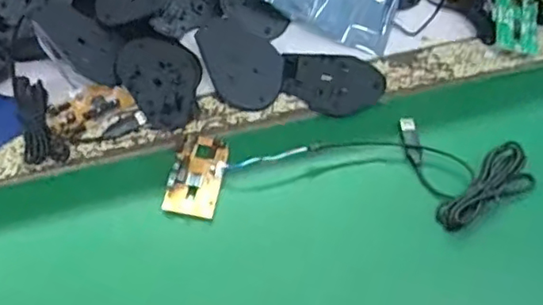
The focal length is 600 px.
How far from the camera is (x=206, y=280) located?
0.502m

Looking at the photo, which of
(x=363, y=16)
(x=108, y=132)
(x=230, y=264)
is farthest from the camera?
(x=363, y=16)

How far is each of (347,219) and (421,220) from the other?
6.3 cm

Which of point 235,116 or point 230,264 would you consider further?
point 235,116

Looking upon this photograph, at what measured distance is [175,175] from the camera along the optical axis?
20.87 inches

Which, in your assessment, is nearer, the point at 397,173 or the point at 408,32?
the point at 397,173

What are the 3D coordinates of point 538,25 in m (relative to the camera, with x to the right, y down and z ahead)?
(0.288, -0.137, 0.656)

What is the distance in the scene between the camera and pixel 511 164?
0.544 meters

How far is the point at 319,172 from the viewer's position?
21.48 inches

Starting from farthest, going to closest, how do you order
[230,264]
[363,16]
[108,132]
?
[363,16] > [108,132] > [230,264]

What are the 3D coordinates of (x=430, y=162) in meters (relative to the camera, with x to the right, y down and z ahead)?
(0.143, 0.009, 0.553)

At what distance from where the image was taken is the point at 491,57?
0.635m

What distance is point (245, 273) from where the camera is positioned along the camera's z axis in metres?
0.503

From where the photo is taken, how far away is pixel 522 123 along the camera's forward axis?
59.6 centimetres

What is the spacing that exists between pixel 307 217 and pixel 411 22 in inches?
10.83

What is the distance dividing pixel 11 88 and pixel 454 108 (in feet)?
1.448

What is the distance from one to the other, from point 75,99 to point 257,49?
188 millimetres

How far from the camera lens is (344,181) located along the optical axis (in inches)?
21.23

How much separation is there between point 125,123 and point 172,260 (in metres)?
0.143

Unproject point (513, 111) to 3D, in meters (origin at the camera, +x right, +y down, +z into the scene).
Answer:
(0.238, -0.041, 0.602)

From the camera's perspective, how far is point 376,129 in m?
0.573

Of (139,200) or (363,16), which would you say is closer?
(139,200)

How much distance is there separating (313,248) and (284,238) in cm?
2.6
